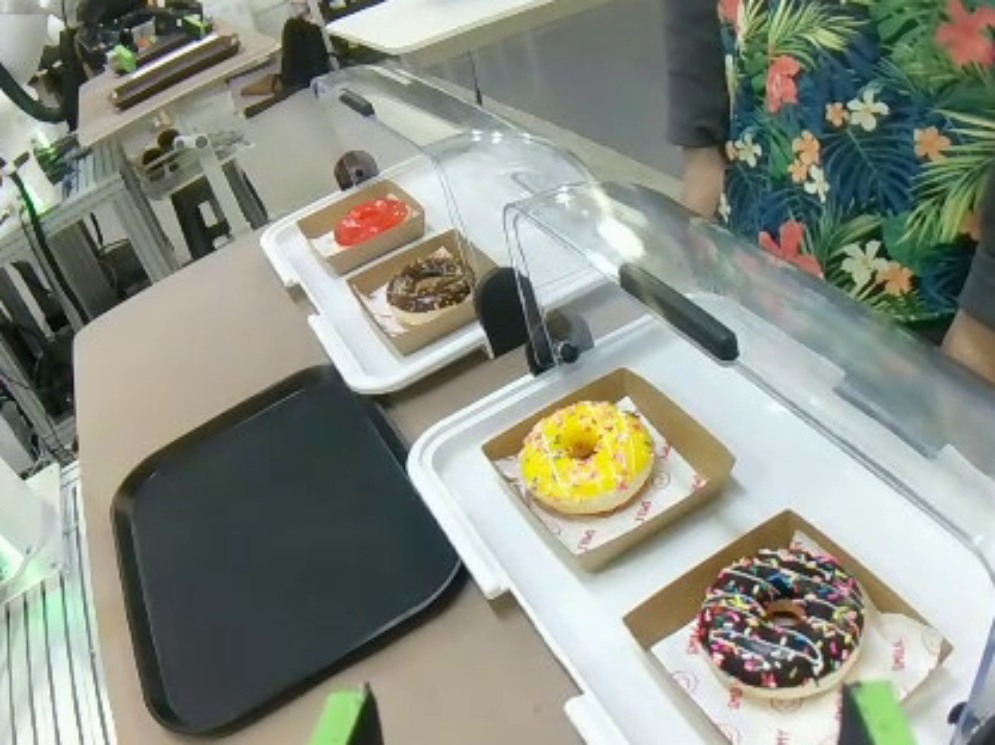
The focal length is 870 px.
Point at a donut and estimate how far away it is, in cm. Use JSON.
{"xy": [783, 612], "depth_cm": 43.6}
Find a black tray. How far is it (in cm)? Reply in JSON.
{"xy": [275, 533], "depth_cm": 65.2}
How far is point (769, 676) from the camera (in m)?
0.412
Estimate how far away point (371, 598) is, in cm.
57.3
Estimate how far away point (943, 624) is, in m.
0.438
